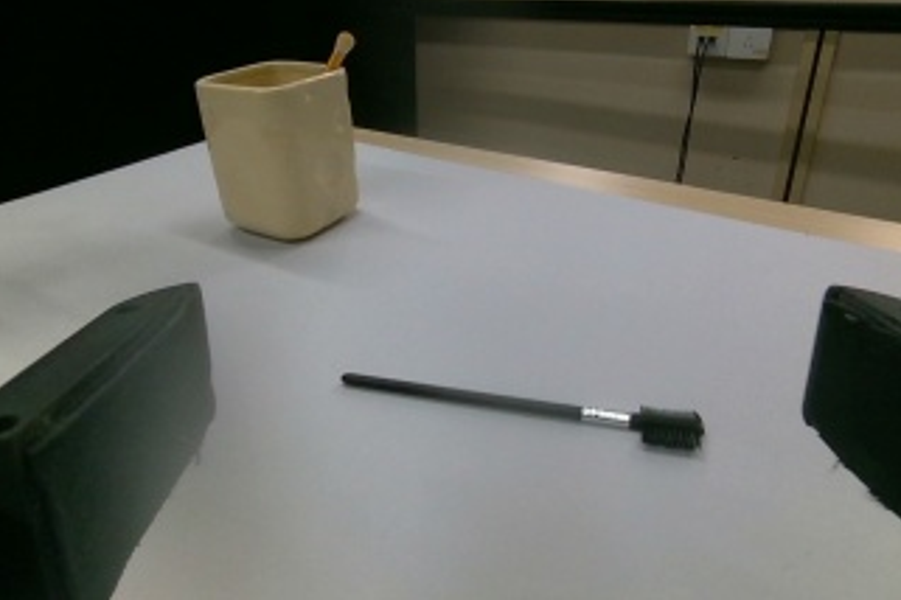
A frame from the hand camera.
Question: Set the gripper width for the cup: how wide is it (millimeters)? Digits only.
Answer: 97

